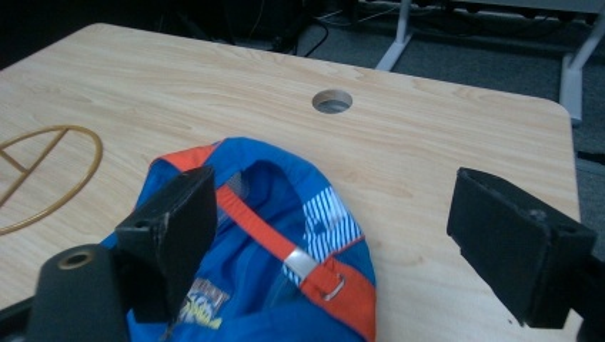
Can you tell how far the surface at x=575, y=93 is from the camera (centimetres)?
121 centimetres
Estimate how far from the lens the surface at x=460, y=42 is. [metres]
1.61 metres
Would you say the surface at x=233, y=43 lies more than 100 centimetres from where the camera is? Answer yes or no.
yes
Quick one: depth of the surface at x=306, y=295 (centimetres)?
21 centimetres
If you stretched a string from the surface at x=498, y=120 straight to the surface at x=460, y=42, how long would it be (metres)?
1.54 metres
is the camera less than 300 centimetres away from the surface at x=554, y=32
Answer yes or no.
yes
